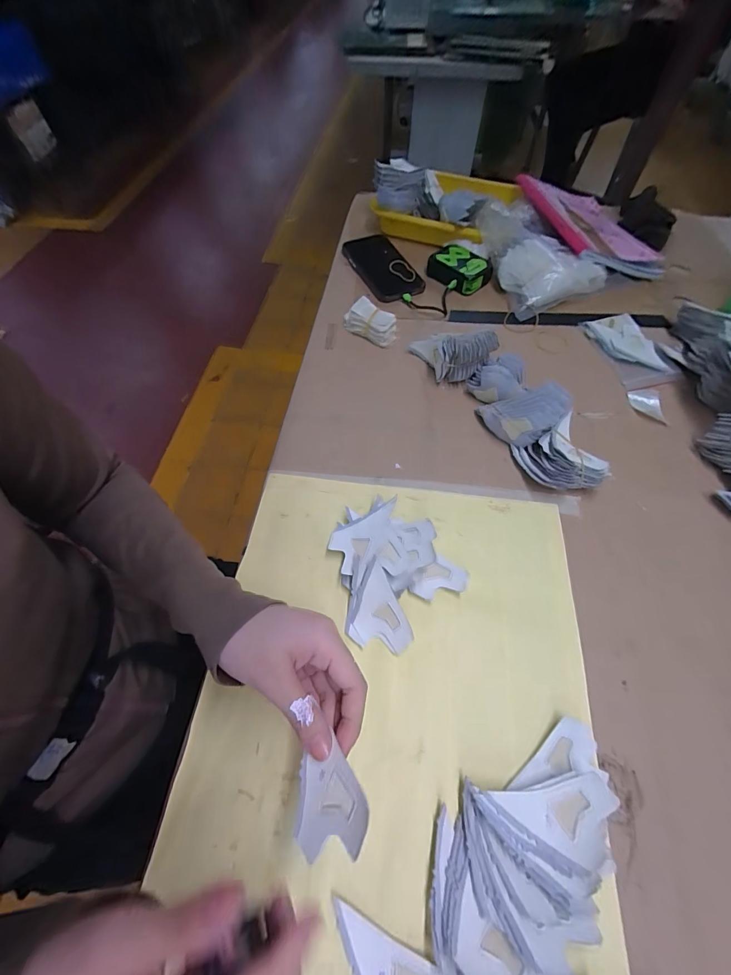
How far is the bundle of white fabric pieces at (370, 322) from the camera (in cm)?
53.5
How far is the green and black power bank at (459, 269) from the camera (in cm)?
59.1
